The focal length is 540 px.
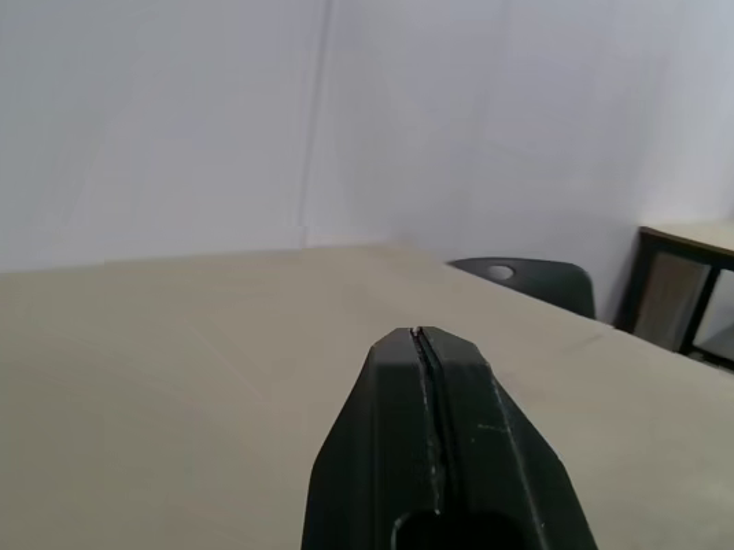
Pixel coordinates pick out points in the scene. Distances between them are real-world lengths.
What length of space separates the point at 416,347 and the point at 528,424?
0.02 m

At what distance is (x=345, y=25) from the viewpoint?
68.4 centimetres

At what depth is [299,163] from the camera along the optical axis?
2.329 feet

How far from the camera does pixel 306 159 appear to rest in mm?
713

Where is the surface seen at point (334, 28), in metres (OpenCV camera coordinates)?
(-0.041, -0.307, 0.677)

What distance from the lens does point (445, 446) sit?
6.4 cm

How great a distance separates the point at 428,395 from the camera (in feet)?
0.23

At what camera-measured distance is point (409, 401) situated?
7.0cm

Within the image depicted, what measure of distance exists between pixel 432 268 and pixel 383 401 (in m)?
0.69

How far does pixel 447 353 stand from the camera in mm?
80

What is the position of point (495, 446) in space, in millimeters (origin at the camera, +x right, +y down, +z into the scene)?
(16, 21, 65)

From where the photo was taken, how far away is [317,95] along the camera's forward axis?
2.274 feet

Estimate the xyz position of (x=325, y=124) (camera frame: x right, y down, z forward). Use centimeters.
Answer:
(-5.4, -19.8, 71.3)

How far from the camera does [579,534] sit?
59mm
